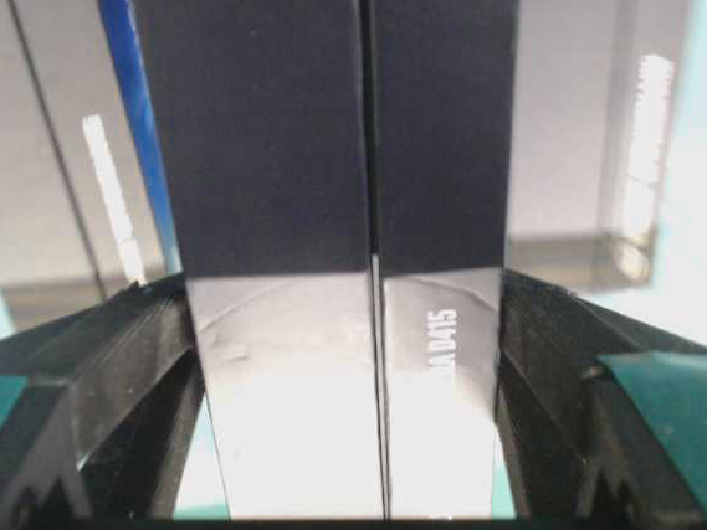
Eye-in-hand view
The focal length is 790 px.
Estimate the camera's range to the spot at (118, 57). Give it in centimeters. 21.6
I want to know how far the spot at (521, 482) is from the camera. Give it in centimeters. 13.4
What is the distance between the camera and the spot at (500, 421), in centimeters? 14.5
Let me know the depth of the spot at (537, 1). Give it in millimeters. 215
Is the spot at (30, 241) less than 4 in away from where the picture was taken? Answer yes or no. No.
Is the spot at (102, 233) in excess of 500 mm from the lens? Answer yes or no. No.
